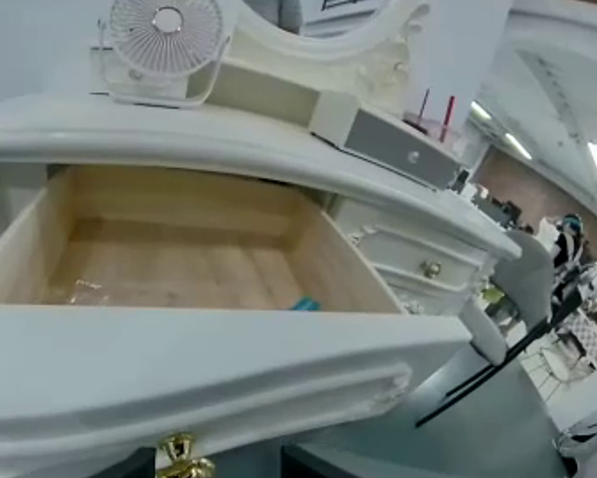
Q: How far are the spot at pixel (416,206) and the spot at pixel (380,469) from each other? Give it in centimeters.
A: It's about 37 cm.
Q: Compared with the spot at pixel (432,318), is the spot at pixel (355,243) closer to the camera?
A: no
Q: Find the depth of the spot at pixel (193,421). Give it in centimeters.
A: Roughly 9 cm from the viewpoint.
